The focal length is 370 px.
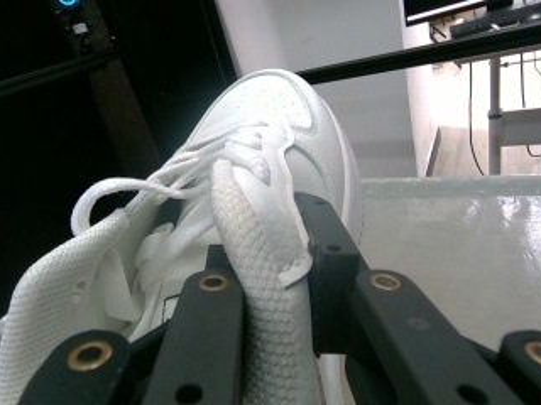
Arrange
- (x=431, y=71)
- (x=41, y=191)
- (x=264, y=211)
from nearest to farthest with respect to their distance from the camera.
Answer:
(x=264, y=211), (x=41, y=191), (x=431, y=71)

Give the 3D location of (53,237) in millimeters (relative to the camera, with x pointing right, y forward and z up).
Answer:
(-713, 1156, -114)

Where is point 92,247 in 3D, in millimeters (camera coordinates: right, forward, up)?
(-49, 98, -12)

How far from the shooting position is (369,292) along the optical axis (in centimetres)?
7.0

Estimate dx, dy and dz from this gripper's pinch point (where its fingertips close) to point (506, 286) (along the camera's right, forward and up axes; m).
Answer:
(0.139, 0.114, -0.044)

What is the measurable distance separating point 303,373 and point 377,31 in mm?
1565

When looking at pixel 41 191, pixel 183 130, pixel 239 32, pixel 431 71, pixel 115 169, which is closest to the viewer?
pixel 41 191

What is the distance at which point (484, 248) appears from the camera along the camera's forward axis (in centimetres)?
25.6

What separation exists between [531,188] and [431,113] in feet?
6.297

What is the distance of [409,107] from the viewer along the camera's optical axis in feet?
5.056

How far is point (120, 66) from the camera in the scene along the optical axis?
1.318 metres

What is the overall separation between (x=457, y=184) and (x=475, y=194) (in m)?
0.019

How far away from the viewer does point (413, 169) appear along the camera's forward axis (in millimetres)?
1679

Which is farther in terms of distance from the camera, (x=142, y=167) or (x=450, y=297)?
(x=142, y=167)

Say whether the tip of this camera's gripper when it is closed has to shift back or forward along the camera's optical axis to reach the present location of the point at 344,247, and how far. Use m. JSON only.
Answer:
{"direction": "back", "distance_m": 0.032}

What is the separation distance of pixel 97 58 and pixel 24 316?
1.348 meters

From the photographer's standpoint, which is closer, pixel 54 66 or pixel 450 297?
pixel 450 297

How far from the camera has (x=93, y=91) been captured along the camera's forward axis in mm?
1251

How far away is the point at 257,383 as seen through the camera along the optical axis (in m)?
0.072

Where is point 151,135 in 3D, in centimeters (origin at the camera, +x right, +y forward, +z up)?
(-48.4, 145.9, 27.1)

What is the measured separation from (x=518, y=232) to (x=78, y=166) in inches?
50.56

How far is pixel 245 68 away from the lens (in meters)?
1.727

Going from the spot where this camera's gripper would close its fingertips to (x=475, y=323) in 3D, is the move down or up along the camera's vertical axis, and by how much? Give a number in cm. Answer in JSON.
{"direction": "down", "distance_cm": 6.1}

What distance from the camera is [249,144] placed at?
12.4cm

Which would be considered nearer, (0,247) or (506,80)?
(0,247)

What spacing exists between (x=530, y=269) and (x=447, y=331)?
0.217 meters

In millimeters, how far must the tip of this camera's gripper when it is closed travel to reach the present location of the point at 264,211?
26
